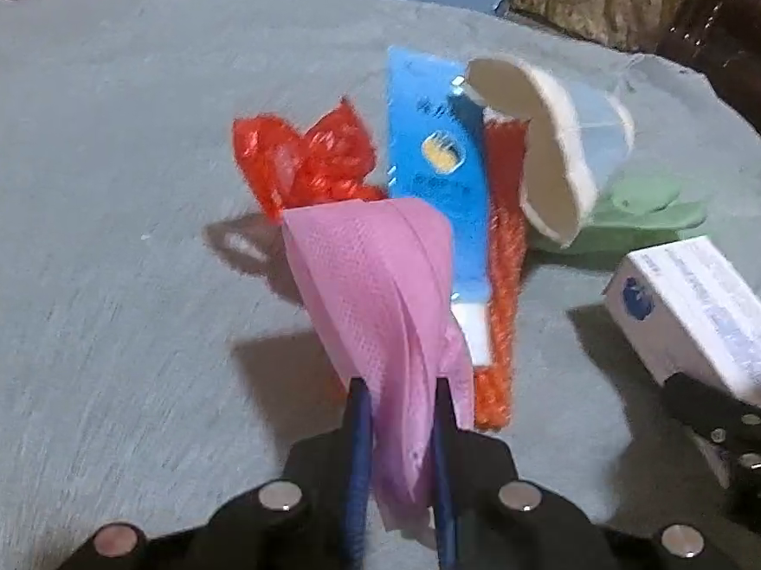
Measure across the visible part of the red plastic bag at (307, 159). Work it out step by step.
Physical span ≈ 5.2 cm
Opposite edges: (242, 173), (374, 145)
Span in pixels = √((374 − 242)² + (173 − 145)²) = 135 px
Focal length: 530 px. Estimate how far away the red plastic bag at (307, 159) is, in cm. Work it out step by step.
Distance = focal length × physical span / span in pixels = 530 × 5.2 / 135 = 20.4 cm
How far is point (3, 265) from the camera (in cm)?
21.1
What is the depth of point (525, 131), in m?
0.199
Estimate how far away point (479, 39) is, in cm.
44.9
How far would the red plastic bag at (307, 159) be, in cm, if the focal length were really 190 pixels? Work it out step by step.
Distance = focal length × physical span / span in pixels = 190 × 5.2 / 135 = 7.3 cm
